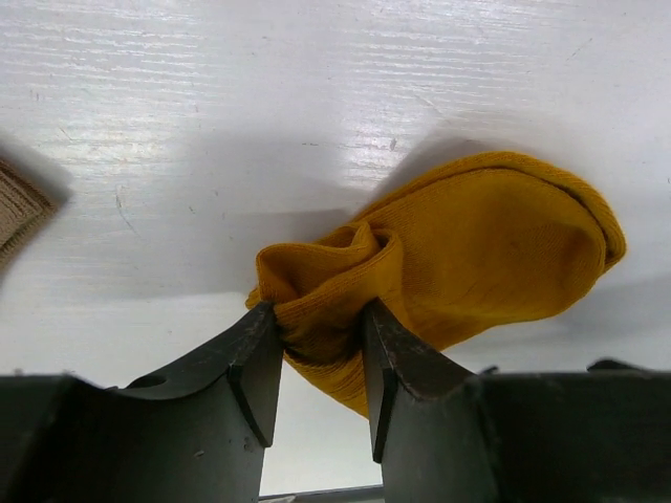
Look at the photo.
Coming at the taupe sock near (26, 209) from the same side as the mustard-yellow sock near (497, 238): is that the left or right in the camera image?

right

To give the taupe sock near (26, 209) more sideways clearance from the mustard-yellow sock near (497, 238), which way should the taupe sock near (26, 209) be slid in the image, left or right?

left

